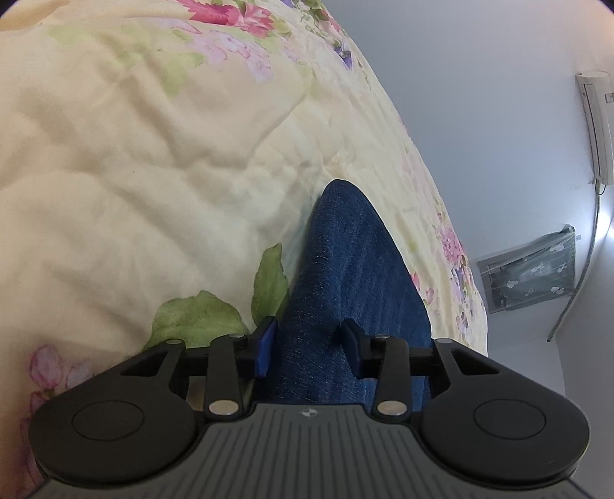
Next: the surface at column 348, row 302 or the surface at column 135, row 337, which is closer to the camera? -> The surface at column 135, row 337.
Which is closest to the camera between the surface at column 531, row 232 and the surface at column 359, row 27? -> The surface at column 359, row 27.
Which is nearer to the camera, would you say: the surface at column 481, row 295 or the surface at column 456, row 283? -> The surface at column 456, row 283.
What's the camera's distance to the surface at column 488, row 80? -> 1.27 m.
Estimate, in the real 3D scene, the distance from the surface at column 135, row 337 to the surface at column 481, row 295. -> 3.02 m.
